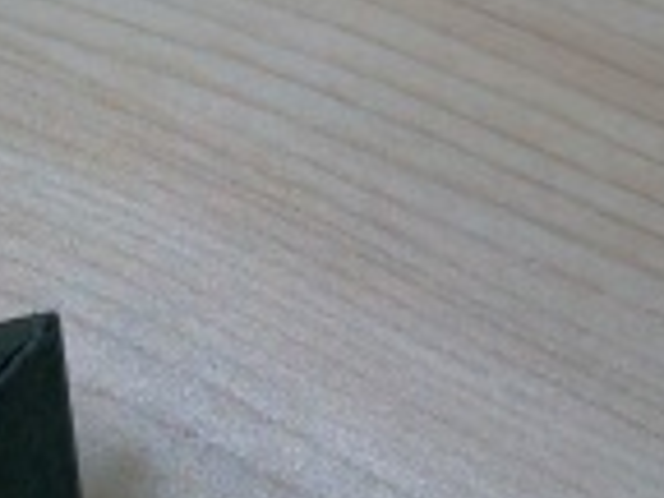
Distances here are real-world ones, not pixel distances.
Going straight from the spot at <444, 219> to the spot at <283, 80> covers 28 millimetres.
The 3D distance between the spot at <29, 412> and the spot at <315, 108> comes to 57 millimetres.
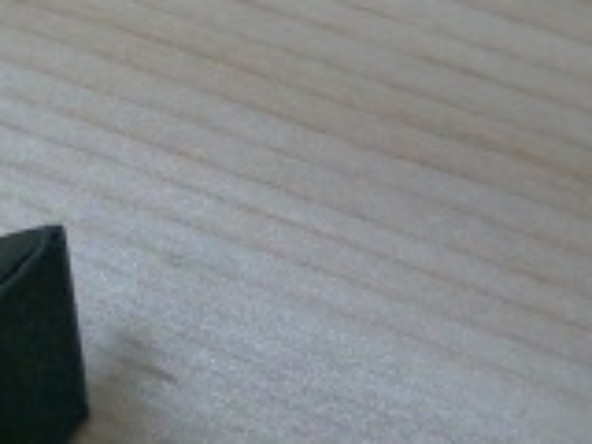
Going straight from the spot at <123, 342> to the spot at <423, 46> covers 59 millimetres.
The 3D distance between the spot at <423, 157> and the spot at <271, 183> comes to 21 millimetres.
